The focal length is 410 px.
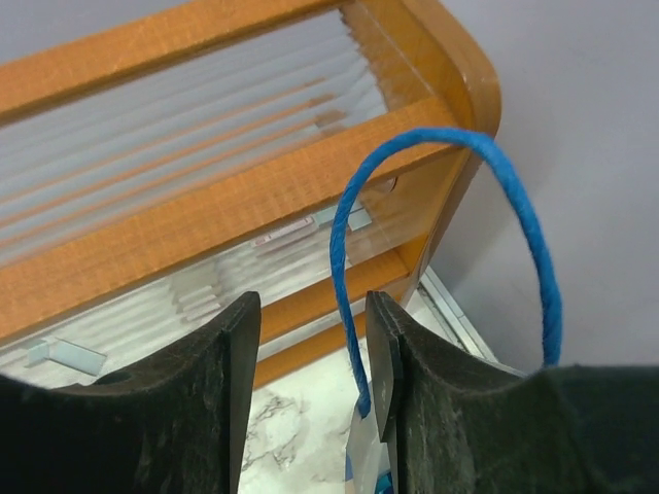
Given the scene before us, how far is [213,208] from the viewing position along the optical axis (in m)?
0.124

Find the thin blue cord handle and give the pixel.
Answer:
[443,132]

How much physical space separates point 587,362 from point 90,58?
14.07 inches

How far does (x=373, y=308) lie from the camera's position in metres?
0.136

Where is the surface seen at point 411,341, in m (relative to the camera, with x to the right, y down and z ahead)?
(0.019, 0.022, 0.095)

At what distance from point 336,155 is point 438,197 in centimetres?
6.4

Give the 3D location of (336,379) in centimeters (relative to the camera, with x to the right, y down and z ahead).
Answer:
(0.5, 12.3, 38.3)

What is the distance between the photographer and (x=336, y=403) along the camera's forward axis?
37.4 cm

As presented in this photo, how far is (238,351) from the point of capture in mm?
111

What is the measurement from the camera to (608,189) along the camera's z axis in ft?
0.706

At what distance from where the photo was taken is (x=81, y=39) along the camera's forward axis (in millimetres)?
154

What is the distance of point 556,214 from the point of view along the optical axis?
10.15 inches

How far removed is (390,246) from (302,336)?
166 mm

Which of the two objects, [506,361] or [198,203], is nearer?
[198,203]

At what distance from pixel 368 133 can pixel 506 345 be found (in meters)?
0.337

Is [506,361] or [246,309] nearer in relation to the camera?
[246,309]

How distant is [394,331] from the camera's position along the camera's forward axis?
4.05 inches

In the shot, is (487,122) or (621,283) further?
(621,283)
